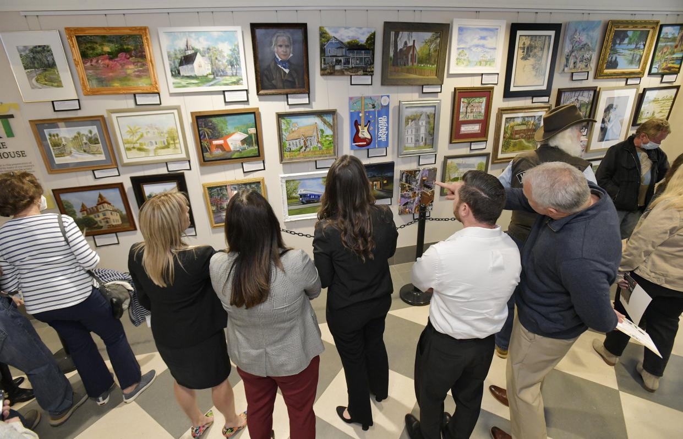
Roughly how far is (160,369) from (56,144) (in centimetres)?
230

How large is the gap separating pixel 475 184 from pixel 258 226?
3.35 feet

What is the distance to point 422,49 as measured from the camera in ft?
11.1

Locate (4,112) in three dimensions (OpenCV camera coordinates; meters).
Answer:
(-2.97, -0.95, 2.84)

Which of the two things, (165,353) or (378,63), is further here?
(378,63)

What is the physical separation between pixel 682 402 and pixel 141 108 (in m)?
5.16

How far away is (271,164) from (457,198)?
7.92 ft

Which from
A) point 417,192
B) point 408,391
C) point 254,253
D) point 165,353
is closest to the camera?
point 254,253

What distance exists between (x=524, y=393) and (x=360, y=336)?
102cm

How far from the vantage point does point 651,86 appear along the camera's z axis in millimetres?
4297

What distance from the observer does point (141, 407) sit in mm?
2549

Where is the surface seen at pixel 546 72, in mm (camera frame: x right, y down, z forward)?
(2436, -1737, 3820)

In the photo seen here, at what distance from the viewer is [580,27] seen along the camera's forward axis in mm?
3689

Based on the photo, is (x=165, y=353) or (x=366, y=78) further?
(x=366, y=78)

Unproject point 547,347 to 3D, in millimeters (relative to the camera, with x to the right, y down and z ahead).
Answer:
(1141, 706, 1780)

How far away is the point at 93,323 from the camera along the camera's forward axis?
2.36 meters

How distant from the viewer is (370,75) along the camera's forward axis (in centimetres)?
340

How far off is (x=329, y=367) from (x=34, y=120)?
11.3 ft

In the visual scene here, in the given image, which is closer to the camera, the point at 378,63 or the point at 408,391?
the point at 408,391

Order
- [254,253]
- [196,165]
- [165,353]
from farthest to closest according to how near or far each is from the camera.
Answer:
1. [196,165]
2. [165,353]
3. [254,253]

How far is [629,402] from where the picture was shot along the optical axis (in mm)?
2465

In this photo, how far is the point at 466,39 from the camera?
3.47 m

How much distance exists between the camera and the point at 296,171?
364cm
